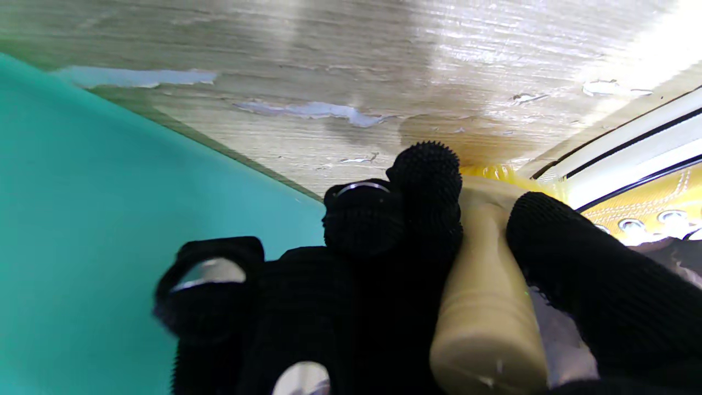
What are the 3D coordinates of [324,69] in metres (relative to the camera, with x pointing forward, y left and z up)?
(0.099, 0.011, 0.042)

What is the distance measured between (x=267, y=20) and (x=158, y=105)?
54 millimetres

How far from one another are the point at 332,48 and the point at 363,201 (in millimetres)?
54

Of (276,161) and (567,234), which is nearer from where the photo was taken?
(567,234)

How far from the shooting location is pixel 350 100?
0.115 meters

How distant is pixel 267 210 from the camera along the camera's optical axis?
0.150m

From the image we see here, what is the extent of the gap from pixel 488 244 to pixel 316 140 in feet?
0.289

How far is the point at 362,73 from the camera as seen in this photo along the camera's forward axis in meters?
0.103

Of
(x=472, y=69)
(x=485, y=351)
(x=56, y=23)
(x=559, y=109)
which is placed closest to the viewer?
(x=485, y=351)

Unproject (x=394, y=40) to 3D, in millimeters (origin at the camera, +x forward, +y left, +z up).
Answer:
(92, -11, 48)

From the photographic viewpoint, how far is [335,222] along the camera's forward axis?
0.214 ft

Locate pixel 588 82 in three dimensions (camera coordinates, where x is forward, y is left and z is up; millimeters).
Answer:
(121, -94, 46)

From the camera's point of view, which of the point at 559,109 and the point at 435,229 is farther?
the point at 559,109

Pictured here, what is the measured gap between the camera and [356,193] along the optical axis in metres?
0.068

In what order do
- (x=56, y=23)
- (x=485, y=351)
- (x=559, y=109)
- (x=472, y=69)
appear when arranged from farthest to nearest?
(x=559, y=109)
(x=472, y=69)
(x=56, y=23)
(x=485, y=351)

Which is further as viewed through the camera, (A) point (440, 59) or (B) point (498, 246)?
(A) point (440, 59)

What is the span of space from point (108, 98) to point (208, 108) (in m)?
0.030

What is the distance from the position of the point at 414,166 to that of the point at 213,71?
0.071 meters

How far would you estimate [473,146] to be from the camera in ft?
0.523

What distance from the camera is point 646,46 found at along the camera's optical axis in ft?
0.348

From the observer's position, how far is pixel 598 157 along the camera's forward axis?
0.163 m

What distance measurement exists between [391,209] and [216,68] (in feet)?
0.238

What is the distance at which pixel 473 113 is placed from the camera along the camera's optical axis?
131 mm
